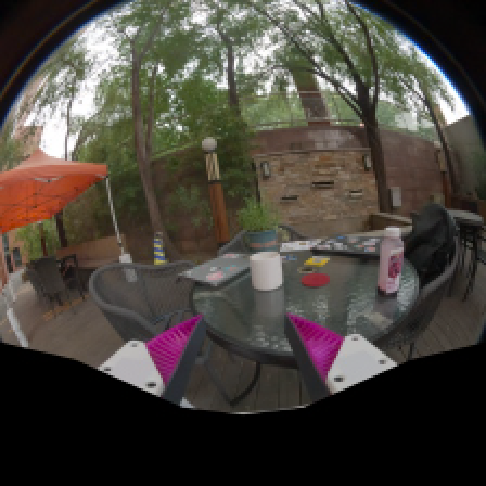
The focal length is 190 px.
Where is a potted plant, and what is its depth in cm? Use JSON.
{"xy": [259, 220], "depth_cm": 85.9}
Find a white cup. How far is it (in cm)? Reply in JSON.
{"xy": [265, 267], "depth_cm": 52.7}
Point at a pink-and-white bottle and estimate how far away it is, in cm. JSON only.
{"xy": [391, 246], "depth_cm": 34.8}
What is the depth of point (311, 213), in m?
3.479
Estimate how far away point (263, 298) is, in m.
0.499
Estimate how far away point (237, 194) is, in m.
3.248
